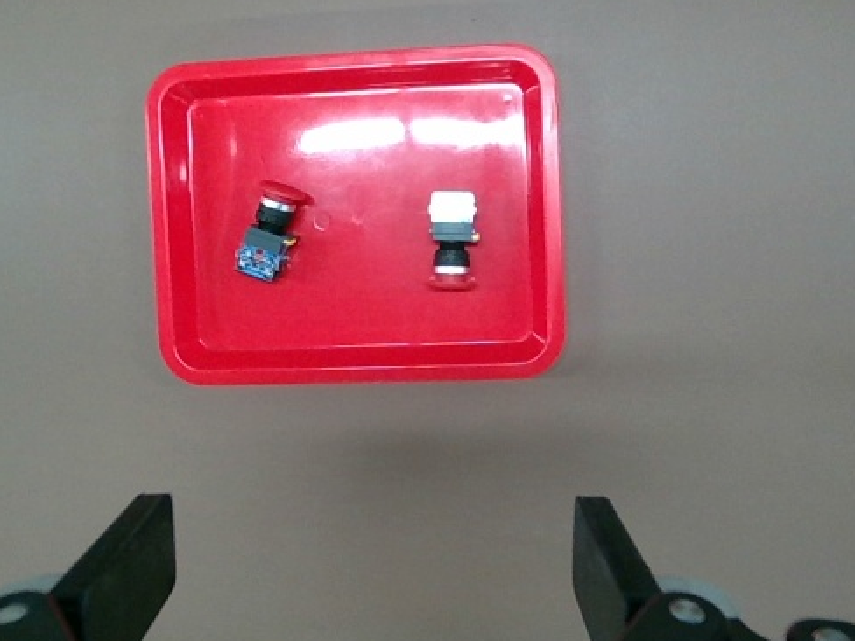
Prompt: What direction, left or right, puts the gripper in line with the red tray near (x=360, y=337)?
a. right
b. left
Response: b.

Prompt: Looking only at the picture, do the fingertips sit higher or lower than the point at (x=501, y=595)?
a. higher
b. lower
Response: a.

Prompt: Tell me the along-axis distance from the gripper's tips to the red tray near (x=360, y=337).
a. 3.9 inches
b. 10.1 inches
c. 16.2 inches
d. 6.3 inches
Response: c.

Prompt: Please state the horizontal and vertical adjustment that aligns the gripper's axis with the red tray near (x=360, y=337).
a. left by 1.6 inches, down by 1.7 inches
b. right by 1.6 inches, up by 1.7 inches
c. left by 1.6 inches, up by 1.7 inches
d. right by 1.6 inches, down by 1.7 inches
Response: a.

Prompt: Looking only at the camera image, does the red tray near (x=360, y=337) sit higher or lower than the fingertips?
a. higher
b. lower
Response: a.

